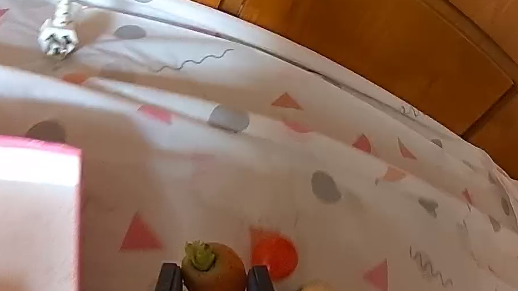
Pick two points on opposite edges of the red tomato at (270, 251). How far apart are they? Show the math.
Real size ≈ 3.0 cm
Opposite edges: (256, 241), (294, 270)
Apparent size = √((294 − 256)² + (270 − 241)²) = 48 px
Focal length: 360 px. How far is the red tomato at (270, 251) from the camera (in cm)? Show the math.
Depth = focal length × real size / apparent size = 360 × 3.0 / 48 = 22.5 cm
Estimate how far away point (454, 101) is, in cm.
38.3
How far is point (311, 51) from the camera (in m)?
0.355
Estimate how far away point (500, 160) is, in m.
0.443
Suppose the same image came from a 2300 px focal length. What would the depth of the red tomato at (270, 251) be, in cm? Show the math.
Depth = focal length × real size / apparent size = 2300 × 3.0 / 48 = 143.8 cm
